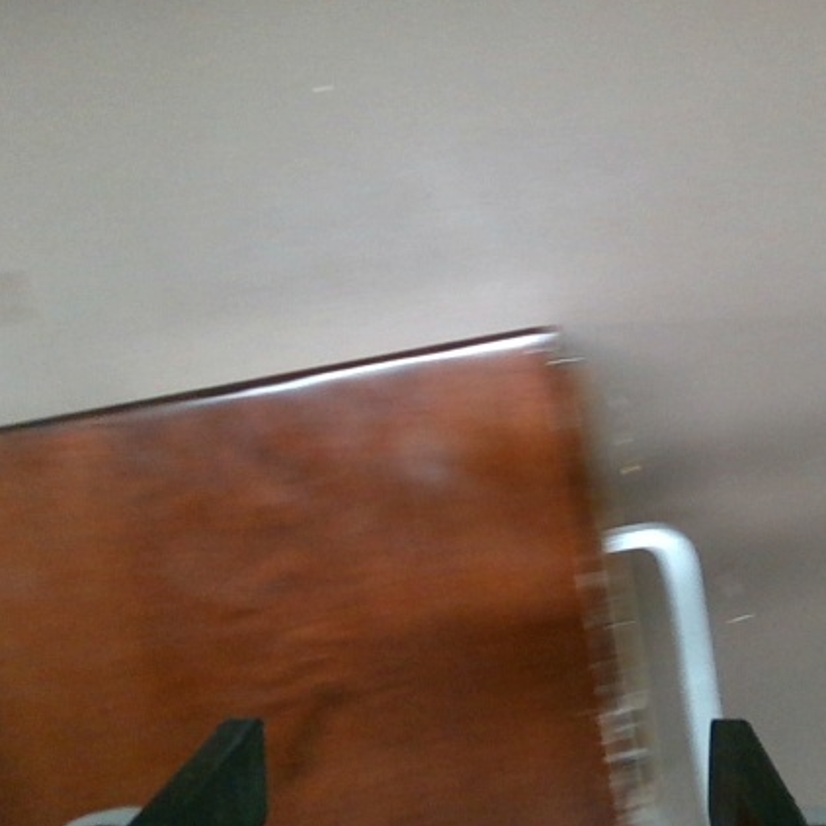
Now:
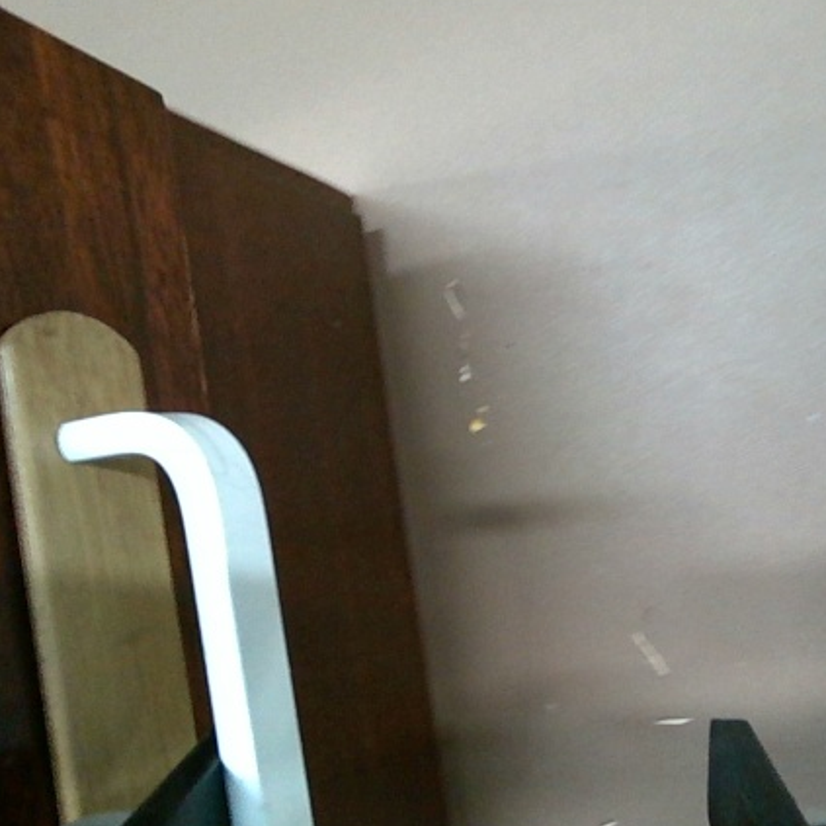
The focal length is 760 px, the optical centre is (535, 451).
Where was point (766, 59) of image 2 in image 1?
[789, 280]
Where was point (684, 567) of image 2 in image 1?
[741, 537]
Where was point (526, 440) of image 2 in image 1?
[654, 475]
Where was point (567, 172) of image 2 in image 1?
[681, 328]
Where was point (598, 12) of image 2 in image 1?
[701, 241]
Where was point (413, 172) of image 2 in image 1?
[584, 319]
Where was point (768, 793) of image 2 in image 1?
on the gripper
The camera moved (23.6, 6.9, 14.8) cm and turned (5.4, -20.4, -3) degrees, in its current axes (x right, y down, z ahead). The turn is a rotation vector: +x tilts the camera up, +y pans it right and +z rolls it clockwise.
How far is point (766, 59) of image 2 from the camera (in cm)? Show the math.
Same point in image 1: (789, 280)
Lens distortion: small
With the camera's turn undone = (789, 280) rotated by (-5.4, 20.4, 3) degrees = (1148, 350)
Parallax in x = 1148 - 766 = 382 px
Pixels from centre = 1148 - 535 = 613 px
Depth = (focal length * move right - pixels from centre * move ahead) / parallax = (760 * 23.6 - 613 * 14.8) / 382 = (17936 - 9072.4) / 382 = 8863.6 / 382 = 23.2 cm
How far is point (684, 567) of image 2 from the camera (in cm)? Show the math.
Same point in image 1: (741, 537)
Lens distortion: small
With the camera's turn undone = (741, 537) rotated by (-5.4, 20.4, 3) degrees = (1078, 656)
Parallax in x = 1078 - 684 = 394 px
Pixels from centre = 1078 - 535 = 543 px
Depth = (focal length * move right - pixels from centre * move ahead) / parallax = (760 * 23.6 - 543 * 14.8) / 394 = (17936 - 8036.4) / 394 = 9899.6 / 394 = 25.1 cm
